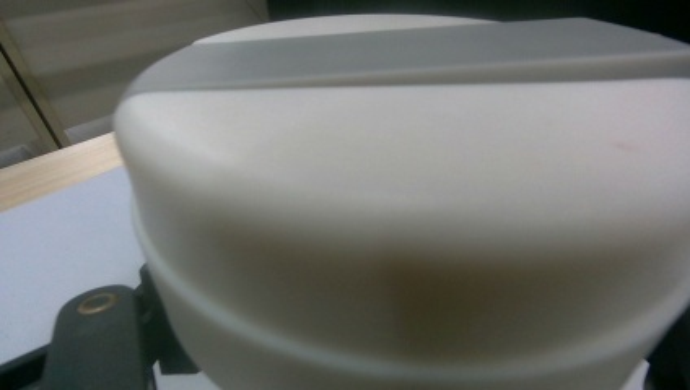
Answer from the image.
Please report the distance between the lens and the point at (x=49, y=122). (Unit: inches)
Estimated at 43.5in.
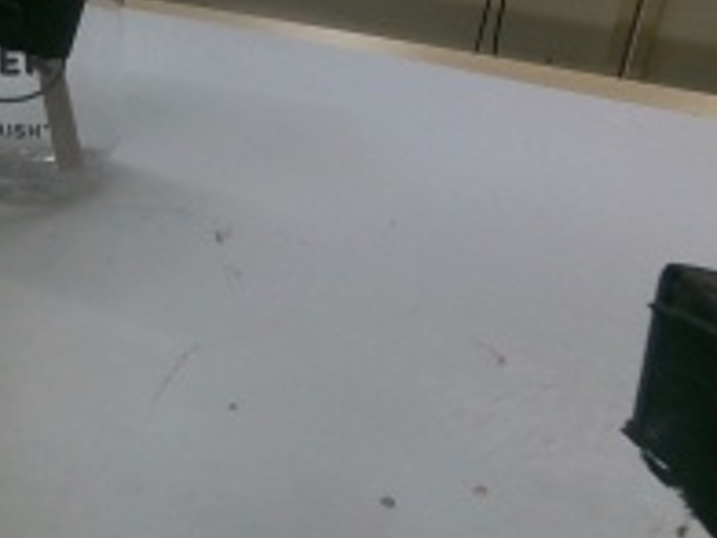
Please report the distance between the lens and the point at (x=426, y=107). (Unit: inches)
Estimated at 15.9in.
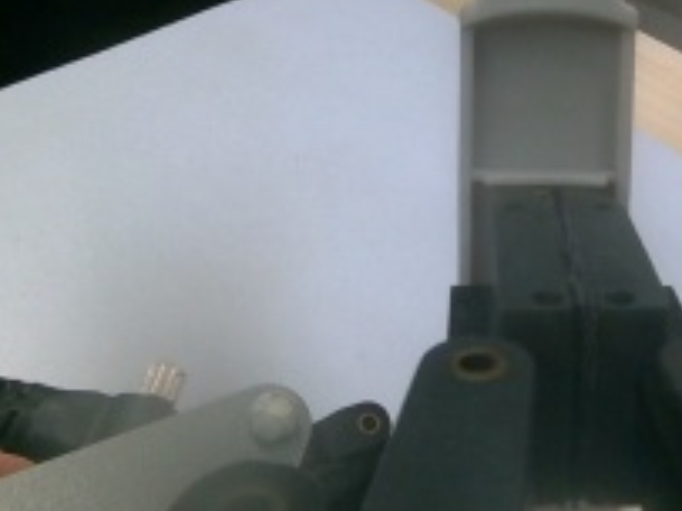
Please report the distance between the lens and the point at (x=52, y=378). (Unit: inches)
Estimated at 11.2in.
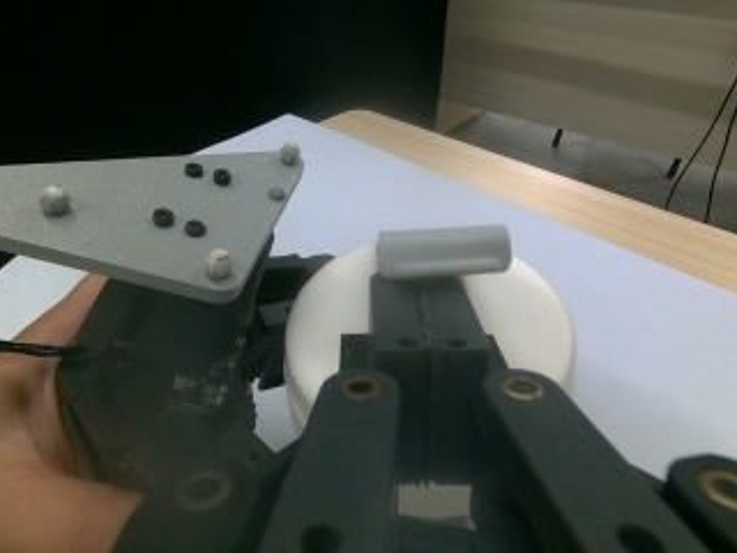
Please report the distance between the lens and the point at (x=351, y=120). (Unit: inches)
Estimated at 22.9in.
